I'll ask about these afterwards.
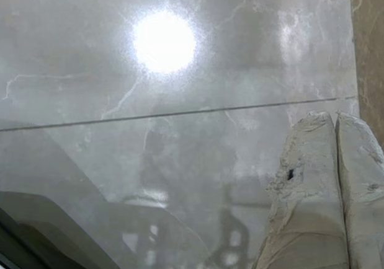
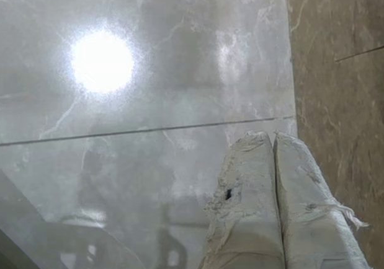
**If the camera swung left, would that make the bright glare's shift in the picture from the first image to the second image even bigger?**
no

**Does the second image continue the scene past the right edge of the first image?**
yes

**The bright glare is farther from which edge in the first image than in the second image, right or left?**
left

